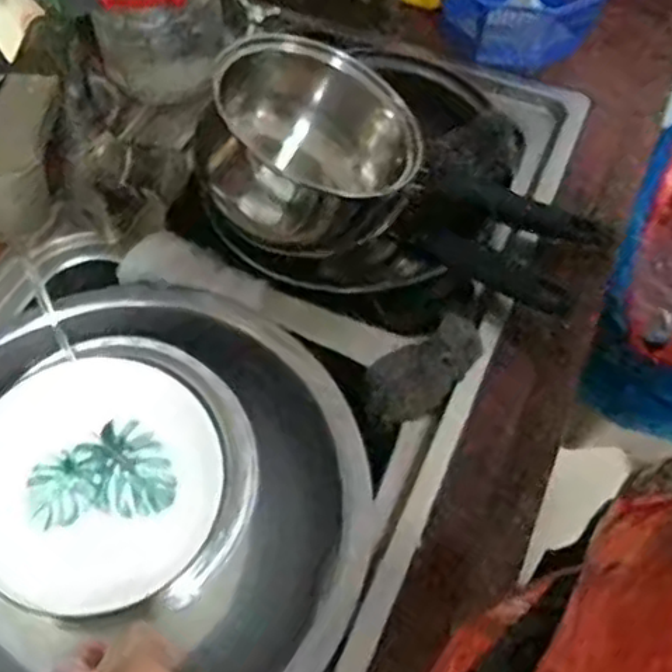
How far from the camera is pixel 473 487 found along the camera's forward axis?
564mm

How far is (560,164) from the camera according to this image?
0.71 m

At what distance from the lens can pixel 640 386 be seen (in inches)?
27.20

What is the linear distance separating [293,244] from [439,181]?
0.422 feet

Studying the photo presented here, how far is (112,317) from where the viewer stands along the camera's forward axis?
25.05 inches

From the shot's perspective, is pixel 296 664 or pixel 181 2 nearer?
pixel 296 664

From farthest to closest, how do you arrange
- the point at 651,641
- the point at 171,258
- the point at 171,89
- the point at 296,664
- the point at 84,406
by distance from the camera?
the point at 171,89 > the point at 171,258 > the point at 84,406 > the point at 296,664 > the point at 651,641

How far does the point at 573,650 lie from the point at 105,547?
0.36m

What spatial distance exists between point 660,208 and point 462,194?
289 mm

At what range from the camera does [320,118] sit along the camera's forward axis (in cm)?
71.8

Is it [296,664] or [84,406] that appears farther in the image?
[84,406]

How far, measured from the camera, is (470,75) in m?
0.80

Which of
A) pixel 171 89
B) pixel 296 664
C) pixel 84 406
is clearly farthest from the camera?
pixel 171 89

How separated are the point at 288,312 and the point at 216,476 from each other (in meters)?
0.14

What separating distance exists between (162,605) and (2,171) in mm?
304

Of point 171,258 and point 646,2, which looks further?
point 646,2

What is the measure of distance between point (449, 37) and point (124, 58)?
321 mm

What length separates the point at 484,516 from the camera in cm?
55.3

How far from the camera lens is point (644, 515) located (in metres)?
0.29

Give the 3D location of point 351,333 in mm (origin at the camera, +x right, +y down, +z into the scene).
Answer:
(11, -5, 645)

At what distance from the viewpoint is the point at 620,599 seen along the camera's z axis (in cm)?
27.6

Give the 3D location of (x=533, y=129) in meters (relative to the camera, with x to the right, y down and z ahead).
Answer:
(0.183, -0.194, 0.751)

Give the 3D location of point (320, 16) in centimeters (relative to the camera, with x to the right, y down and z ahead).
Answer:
(-1.7, -34.4, 84.1)
